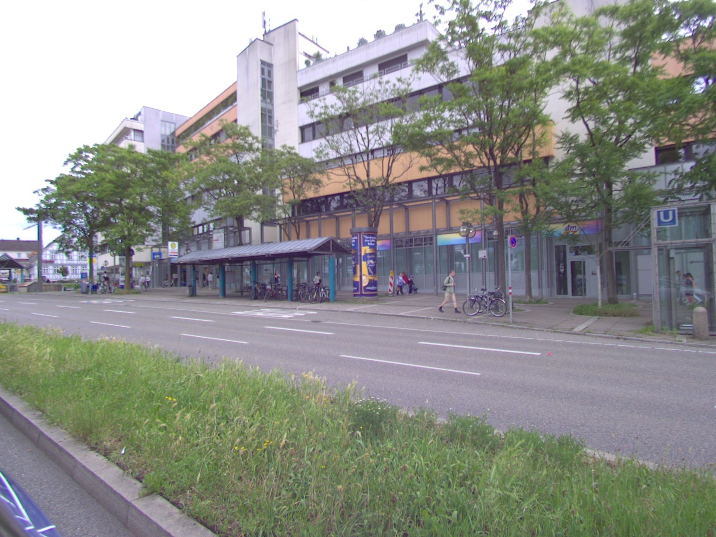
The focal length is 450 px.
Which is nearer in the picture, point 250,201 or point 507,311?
point 507,311

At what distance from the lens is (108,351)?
22.1ft

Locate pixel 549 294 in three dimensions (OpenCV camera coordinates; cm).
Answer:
(1179, 156, 2730)

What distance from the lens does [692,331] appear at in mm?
11759

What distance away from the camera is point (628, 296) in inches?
993

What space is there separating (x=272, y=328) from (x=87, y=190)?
28.2 m

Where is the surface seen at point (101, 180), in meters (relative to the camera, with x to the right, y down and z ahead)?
(-20.37, -6.78, 35.87)

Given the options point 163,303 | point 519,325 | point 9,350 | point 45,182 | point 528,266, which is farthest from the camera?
point 45,182

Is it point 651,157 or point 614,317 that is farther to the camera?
point 651,157

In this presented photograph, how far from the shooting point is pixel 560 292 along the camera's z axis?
97.1 feet

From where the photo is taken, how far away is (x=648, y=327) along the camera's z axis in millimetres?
12451

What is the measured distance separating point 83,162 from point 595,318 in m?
41.4

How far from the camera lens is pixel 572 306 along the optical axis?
21.6 meters

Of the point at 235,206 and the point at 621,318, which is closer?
the point at 621,318

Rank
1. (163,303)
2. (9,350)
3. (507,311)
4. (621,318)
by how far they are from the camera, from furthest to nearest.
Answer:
(163,303) > (507,311) > (621,318) > (9,350)

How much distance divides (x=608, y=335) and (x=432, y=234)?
67.9ft

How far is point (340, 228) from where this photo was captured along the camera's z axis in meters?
37.5

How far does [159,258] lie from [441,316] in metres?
44.5

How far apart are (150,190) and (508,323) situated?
32.2m

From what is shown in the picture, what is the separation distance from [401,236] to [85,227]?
2849 centimetres

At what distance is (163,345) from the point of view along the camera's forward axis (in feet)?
34.5

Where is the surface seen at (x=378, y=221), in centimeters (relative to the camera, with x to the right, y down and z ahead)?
(136, -293, 2896)

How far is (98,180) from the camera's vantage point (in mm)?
35438
